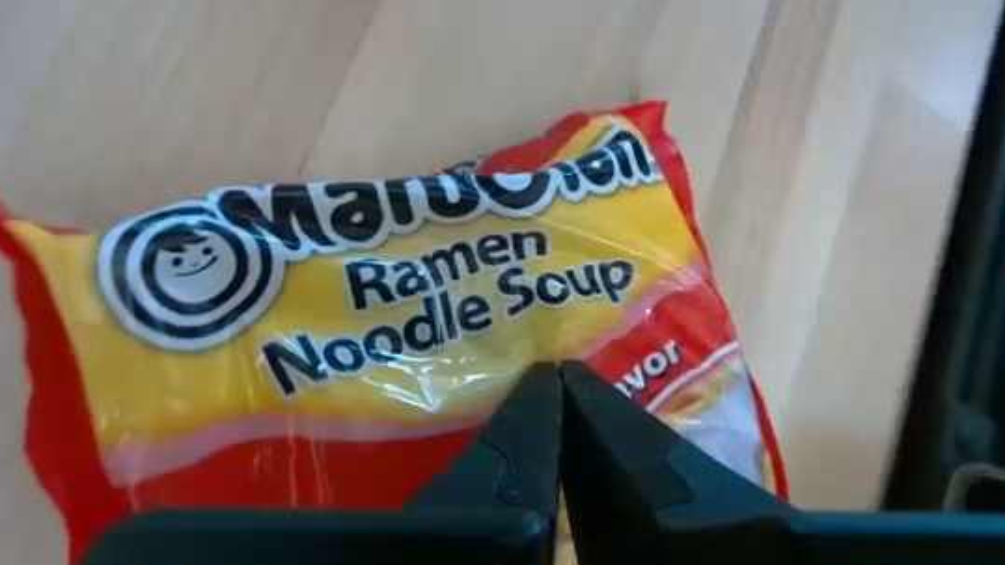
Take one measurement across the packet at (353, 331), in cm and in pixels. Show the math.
Actual size: about 13.0 cm
Edges: (29, 366), (717, 293)
Size in pixels = sqrt((717 - 29)^2 + (366 - 293)^2) = 692 px
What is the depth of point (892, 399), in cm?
18.0
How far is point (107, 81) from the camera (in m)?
0.111
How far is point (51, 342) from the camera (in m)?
0.100
